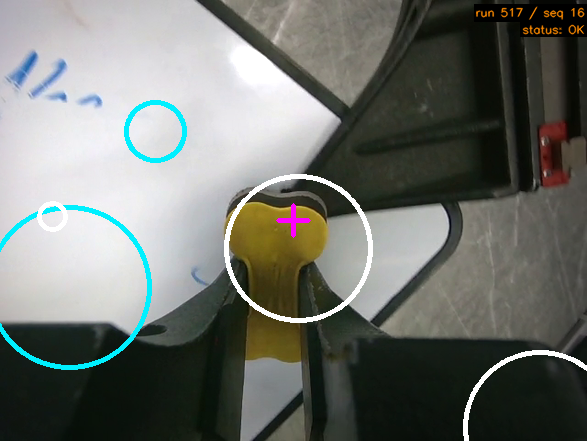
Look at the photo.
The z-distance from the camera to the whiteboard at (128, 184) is 16.3 centimetres.
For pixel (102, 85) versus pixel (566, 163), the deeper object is pixel (102, 85).
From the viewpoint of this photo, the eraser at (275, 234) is 12.6 centimetres away.
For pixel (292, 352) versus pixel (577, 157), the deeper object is pixel (292, 352).
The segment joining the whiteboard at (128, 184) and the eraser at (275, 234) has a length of 8.1 centimetres.
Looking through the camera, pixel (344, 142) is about 13.2 centimetres away.
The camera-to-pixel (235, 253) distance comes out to 12.9 centimetres.
